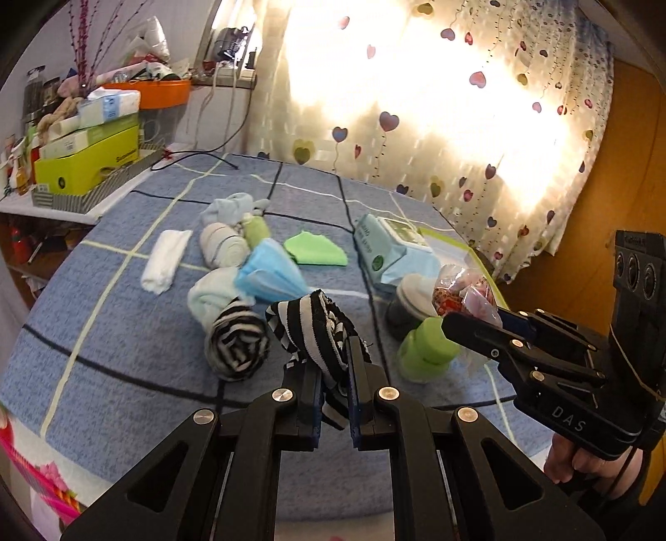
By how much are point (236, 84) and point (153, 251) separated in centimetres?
64.0

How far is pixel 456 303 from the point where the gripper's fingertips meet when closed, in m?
0.079

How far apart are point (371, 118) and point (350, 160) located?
0.504 ft

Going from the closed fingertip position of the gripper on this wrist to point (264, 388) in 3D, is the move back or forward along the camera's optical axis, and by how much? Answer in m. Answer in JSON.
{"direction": "forward", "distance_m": 0.075}

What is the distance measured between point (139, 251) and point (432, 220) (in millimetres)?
668

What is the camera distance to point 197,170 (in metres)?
0.477

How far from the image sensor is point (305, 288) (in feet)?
0.869

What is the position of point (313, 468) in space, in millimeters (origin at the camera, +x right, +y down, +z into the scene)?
(-14, 149, 162)

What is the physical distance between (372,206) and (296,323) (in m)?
0.539

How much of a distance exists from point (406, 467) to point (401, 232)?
0.351 m

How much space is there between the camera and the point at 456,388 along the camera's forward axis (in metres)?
0.263

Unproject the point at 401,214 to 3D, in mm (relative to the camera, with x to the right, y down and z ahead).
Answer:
(178, -165, 620)

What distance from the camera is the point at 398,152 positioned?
71.9 cm

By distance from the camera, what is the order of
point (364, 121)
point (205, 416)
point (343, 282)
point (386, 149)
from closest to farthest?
point (205, 416), point (343, 282), point (364, 121), point (386, 149)

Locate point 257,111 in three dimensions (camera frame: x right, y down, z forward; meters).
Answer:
(-0.194, -0.439, 0.546)

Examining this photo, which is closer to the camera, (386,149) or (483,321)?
(483,321)

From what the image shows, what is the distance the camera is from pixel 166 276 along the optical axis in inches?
9.04

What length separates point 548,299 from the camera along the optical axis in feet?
2.696

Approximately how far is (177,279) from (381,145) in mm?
712

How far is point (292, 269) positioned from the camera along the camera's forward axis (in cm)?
25.7

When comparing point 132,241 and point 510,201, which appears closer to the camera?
point 132,241

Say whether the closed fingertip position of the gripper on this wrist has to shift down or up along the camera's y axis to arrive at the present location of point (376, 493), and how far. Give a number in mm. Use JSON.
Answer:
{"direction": "down", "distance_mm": 141}

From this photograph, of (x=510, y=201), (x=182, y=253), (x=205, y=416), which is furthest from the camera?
(x=510, y=201)

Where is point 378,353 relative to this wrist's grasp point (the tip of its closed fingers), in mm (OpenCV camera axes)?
(53, 48, 144)

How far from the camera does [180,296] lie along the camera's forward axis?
246mm

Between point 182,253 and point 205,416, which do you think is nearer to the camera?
point 205,416

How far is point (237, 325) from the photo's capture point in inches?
7.65
